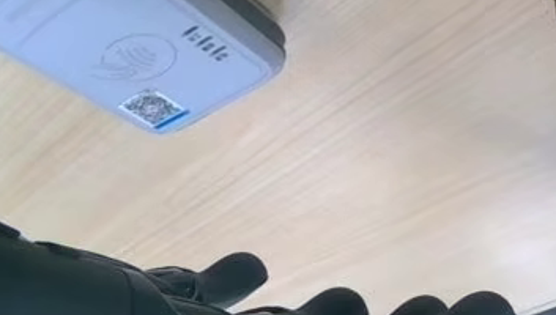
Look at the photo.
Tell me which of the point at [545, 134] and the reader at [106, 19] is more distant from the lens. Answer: the point at [545, 134]
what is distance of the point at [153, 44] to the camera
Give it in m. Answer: 0.283 m
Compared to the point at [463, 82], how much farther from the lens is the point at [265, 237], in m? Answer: 0.156 m
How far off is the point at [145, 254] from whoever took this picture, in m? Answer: 0.534 m
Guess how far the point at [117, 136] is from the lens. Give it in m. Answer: 0.397 m
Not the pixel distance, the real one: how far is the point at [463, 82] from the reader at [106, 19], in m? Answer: 0.188 m
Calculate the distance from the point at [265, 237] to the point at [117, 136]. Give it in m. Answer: 0.159 m
